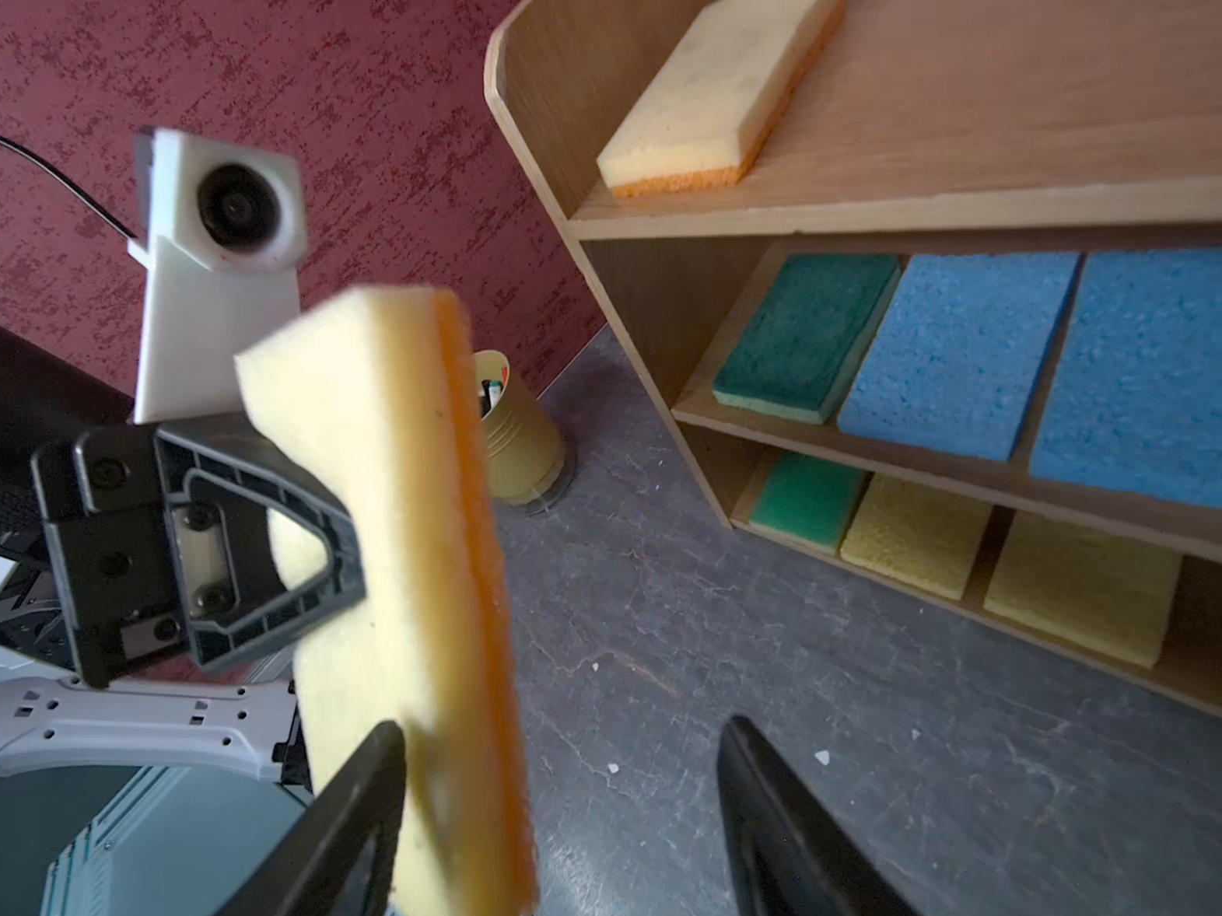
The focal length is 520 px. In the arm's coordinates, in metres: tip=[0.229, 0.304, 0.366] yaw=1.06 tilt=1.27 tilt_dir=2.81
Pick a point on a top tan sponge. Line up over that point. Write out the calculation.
Top tan sponge: pixel (689, 138)
Spot straight below the gripper: (837, 908)
Gap right in the picture ≈ 0.067 m (measured in the arm's xy plane; from this camera angle, the point appears left of the landing spot)
Gap up in the picture ≈ 0.204 m
Picture right, in the arm's axes = (cos(yaw), sin(yaw)) = (cos(1.06), sin(1.06)) = (0.489, 0.872)
Picture up, in the arm's axes = (-sin(yaw), cos(yaw)) = (-0.872, 0.489)
Move = gap right × picture right + gap up × picture up = 0.067 × (0.489, 0.872) + 0.204 × (-0.872, 0.489) = (-0.145, 0.158) m
New position = tip + move = (0.229, 0.304) + (-0.145, 0.158) = (0.084, 0.462) m
Distance to move = √((-0.145)² + 0.158²) = 0.214 m
Lined up already (within 0.02 m)? 0.214 ≥ 0.02, so no
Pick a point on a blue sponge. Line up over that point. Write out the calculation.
Blue sponge: pixel (954, 361)
Spot straight below the gripper: (837, 908)
Gap right in the picture ≈ 0.154 m
Gap up in the picture ≈ 0.190 m
Picture right, in the arm's axes = (cos(yaw), sin(yaw)) = (cos(1.06), sin(1.06)) = (0.489, 0.872)
Picture up, in the arm's axes = (-sin(yaw), cos(yaw)) = (-0.872, 0.489)
Move = gap right × picture right + gap up × picture up = 0.154 × (0.489, 0.872) + 0.190 × (-0.872, 0.489) = (-0.090, 0.227) m
New position = tip + move = (0.229, 0.304) + (-0.090, 0.227) = (0.139, 0.531) m
Distance to move = √((-0.090)² + 0.227²) = 0.244 m
Lined up already (within 0.02 m)? 0.244 ≥ 0.02, so no
